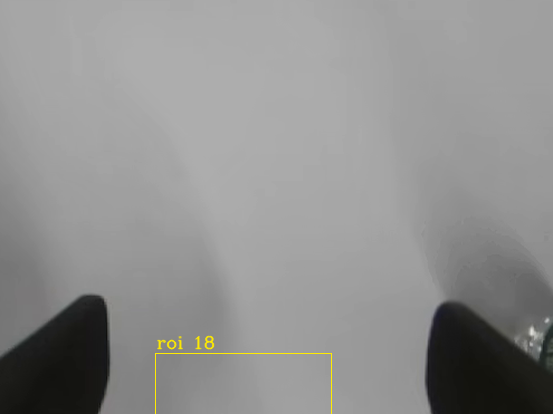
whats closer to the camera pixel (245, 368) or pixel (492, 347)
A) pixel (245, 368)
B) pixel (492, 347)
B
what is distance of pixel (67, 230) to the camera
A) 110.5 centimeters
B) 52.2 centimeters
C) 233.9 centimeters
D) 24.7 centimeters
D
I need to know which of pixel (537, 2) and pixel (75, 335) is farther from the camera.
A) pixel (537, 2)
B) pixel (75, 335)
A
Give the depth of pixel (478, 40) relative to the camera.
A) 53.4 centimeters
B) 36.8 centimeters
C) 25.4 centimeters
B
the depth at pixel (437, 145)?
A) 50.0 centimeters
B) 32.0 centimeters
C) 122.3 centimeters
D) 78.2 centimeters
B
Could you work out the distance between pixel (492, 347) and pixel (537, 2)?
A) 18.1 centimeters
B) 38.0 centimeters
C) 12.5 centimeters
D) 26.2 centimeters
B
